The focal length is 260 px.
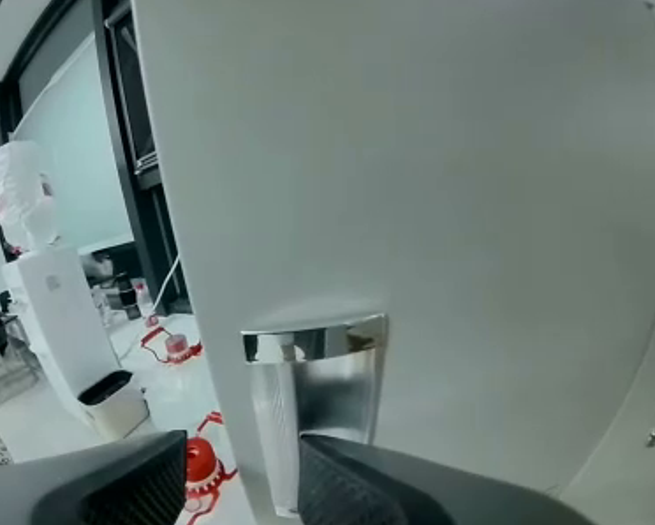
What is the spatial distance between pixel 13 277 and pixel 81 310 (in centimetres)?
33.7

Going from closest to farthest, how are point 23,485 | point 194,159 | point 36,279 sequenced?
point 23,485 < point 194,159 < point 36,279

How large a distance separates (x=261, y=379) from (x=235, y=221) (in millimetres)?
55

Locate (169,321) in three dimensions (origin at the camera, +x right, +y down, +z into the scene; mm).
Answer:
(-723, 263, 1065)

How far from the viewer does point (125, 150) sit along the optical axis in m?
0.96

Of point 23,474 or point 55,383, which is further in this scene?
point 55,383

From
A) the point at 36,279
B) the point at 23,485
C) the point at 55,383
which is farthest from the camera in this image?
the point at 55,383

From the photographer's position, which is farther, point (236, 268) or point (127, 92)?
point (127, 92)

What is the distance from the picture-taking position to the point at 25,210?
2.047 feet

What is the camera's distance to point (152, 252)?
3.567ft

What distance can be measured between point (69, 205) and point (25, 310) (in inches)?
39.30

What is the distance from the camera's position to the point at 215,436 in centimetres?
36.0

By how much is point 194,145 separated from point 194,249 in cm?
3.3

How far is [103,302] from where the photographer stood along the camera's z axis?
1.10 meters

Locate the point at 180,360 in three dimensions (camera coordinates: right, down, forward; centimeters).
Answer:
(-38.1, 25.6, 59.5)

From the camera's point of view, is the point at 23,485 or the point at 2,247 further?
the point at 2,247

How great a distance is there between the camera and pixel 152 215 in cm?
109.6

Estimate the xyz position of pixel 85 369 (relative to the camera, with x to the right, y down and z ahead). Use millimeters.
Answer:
(-1019, 438, 767)

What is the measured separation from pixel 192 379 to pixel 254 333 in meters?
0.65

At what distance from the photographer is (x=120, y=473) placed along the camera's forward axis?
1.53 inches

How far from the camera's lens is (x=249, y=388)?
0.278 feet

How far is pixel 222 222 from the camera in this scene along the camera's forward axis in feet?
0.26

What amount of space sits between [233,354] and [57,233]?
1.34 m
